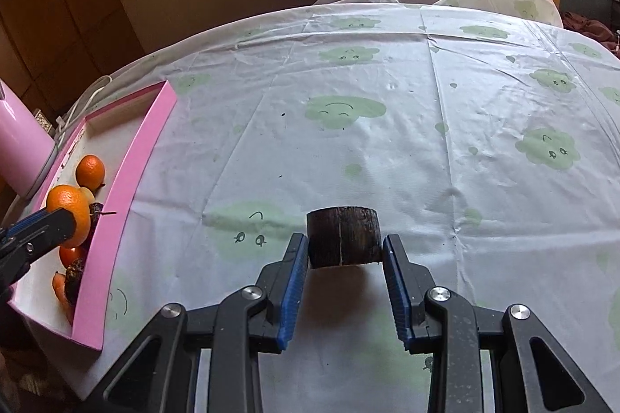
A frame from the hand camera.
<question>depth from camera for the pink-rimmed white tray
(Unit: inches) Digits only.</question>
<answer>10.4</answer>
<question>Estimate the real-world distance between the dark cylindrical chunk seen at column 345, row 235 and the pink-rimmed white tray seen at column 122, row 133. (Unit: inches) Digits only.</question>
<answer>13.0</answer>
<question>Quick check: width of the dark cylindrical chunk seen at column 345, row 235 (inches)? Digits only.</question>
<answer>1.3</answer>
